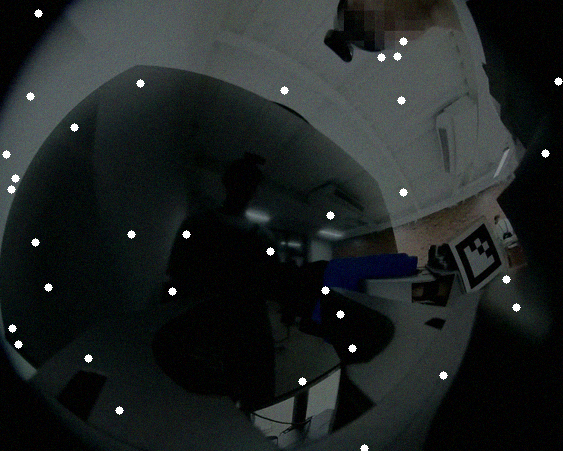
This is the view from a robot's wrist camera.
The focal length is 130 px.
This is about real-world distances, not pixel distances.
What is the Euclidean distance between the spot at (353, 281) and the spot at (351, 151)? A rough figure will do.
about 91 in
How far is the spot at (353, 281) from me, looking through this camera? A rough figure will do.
about 7 in
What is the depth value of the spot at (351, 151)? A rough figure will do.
about 72 in
